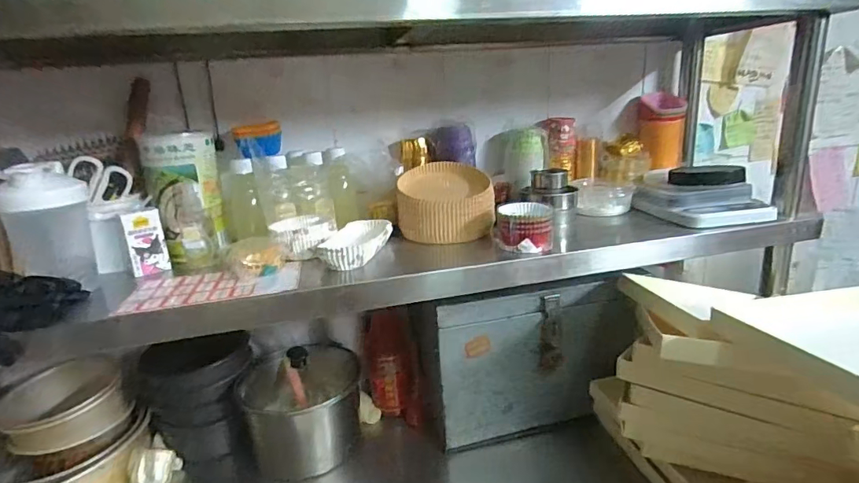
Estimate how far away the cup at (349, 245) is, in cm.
67.1
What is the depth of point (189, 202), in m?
0.66
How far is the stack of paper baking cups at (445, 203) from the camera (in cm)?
74.1
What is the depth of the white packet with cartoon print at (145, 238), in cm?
66.1
